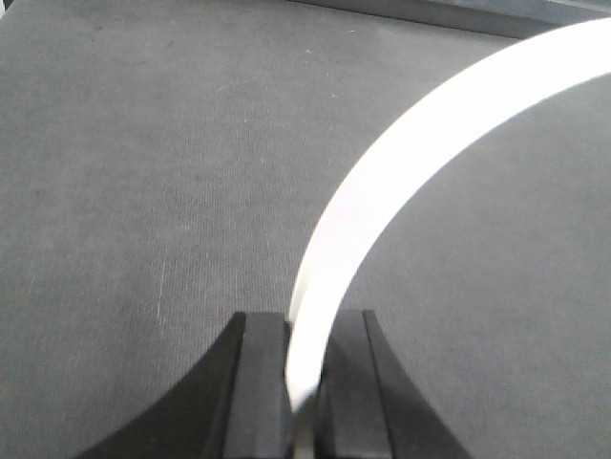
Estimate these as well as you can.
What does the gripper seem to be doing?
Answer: Holding a bent white strip
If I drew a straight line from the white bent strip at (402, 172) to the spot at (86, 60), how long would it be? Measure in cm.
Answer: 59.2 centimetres.
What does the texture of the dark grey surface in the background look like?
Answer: Finely speckled, with faint lines
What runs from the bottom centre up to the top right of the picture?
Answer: A curved white strip
